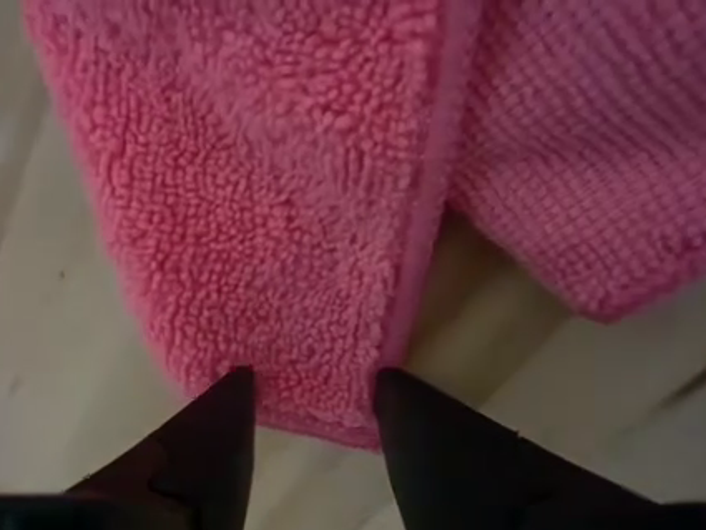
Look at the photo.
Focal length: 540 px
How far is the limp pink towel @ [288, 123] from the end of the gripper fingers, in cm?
5.4 cm
